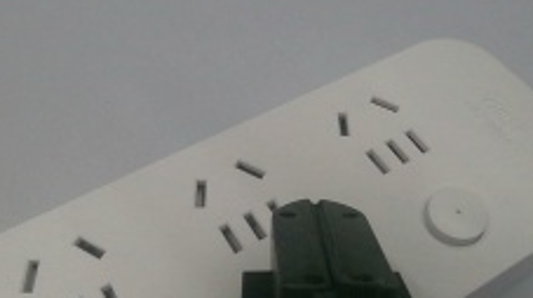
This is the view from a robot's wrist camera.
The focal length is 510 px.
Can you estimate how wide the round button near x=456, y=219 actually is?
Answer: about 1.4 centimetres
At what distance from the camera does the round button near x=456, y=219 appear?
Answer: about 11.8 centimetres
